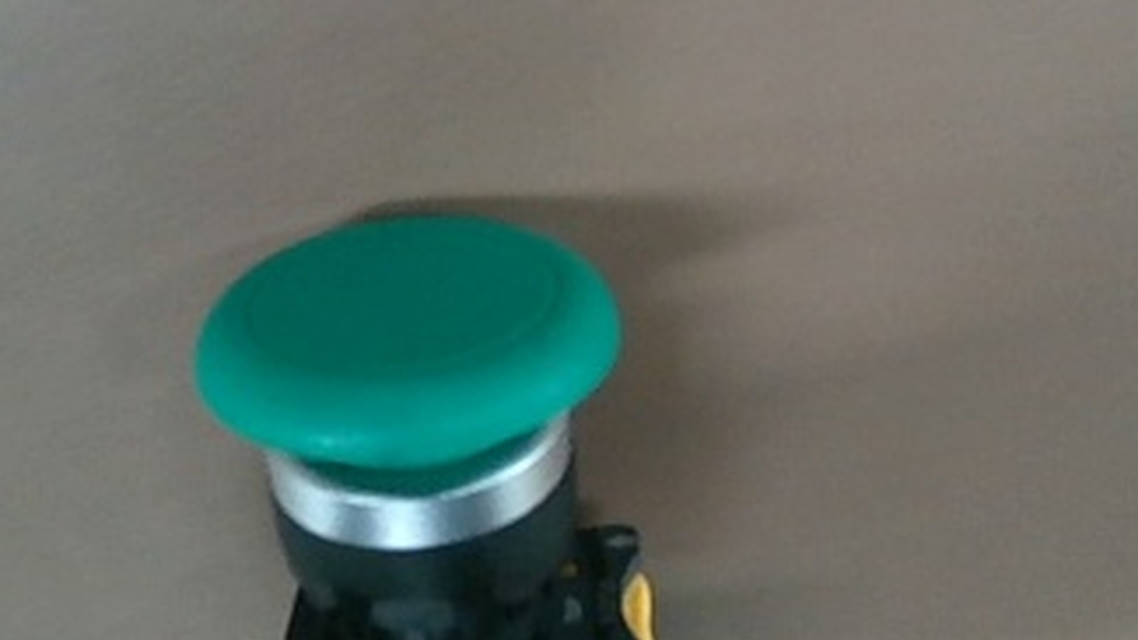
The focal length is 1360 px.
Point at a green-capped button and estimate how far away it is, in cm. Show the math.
Pixel: (386, 344)
Endpoints: (201, 346), (618, 346)
Span in the image = 618 - 201 = 417 px
Physical span: about 3.7 cm
Distance from the camera = focal length * physical span / span in the image = 1360 * 3.7 / 417 = 12.1 cm
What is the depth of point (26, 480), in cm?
15.7
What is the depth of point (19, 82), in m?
0.137
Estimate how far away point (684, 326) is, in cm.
14.8
